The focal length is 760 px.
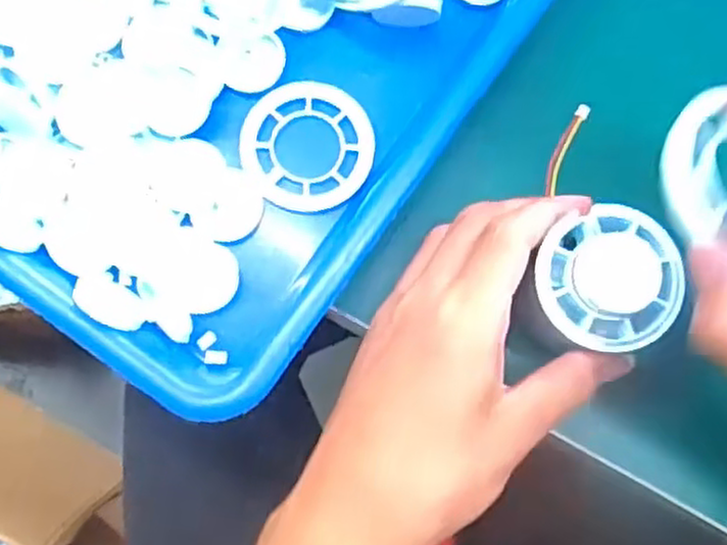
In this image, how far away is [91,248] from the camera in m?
0.32

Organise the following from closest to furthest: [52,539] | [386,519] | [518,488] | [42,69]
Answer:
[386,519]
[42,69]
[518,488]
[52,539]

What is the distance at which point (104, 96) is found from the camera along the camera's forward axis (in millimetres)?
324

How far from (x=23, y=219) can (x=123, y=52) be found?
0.08 m

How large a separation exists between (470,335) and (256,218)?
11.8 centimetres

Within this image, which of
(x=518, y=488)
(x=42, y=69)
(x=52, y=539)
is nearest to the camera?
(x=42, y=69)

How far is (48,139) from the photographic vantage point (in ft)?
1.05

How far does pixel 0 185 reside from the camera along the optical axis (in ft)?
1.04

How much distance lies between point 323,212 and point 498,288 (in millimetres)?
97

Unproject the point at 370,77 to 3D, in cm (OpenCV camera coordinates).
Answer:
(0.3, -9.0, 34.8)

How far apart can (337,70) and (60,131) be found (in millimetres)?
124

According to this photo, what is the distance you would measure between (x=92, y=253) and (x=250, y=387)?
0.303ft

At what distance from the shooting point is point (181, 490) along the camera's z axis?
51.1cm

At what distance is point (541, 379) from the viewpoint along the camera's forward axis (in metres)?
0.28

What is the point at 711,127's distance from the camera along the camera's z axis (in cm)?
25.1

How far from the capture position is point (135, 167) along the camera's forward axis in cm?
32.8

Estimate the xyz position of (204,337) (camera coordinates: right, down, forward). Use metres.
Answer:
(-0.068, 0.028, 0.323)

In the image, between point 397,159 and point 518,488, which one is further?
point 518,488

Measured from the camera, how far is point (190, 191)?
33.0 cm

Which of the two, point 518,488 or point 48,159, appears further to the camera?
point 518,488

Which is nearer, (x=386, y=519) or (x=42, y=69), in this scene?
(x=386, y=519)

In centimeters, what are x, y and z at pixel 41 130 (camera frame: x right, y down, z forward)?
(-13.6, -6.0, 31.9)

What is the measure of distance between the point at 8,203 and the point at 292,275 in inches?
4.79
